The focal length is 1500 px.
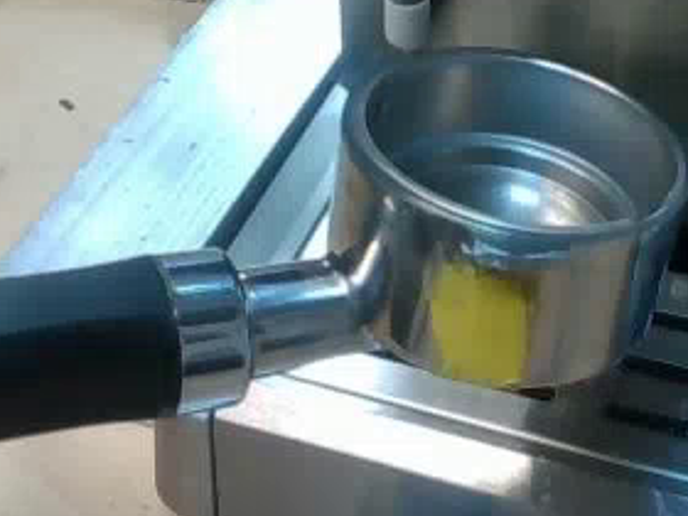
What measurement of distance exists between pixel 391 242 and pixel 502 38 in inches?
7.66

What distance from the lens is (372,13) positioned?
43.6 cm

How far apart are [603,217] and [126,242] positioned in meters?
0.182

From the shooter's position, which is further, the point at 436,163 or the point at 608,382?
the point at 608,382

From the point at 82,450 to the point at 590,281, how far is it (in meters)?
0.236

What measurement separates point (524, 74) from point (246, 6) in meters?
0.226

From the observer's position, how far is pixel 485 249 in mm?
227

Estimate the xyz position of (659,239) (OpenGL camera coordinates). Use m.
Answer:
(0.051, 0.003, -0.238)

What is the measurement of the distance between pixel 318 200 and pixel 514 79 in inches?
5.78

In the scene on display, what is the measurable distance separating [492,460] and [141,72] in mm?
254

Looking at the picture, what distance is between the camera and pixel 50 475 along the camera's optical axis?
0.430 meters

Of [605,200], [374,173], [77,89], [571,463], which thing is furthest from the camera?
[77,89]

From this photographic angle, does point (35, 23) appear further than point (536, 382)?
Yes

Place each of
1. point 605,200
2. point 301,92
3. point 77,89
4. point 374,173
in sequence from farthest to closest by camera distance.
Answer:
point 77,89, point 301,92, point 605,200, point 374,173

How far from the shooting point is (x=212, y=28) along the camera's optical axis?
1.573 feet

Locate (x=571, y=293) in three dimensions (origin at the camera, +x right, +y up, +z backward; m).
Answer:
(0.035, -0.006, -0.232)

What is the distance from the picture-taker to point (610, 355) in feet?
0.810

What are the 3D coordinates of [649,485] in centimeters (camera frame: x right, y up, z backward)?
(7.0, -5.2, -34.0)

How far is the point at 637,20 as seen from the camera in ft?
1.295

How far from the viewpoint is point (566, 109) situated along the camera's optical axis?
0.901 ft

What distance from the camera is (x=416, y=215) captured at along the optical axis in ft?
0.756

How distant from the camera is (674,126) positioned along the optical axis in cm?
41.5

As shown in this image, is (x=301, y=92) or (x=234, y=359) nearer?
(x=234, y=359)
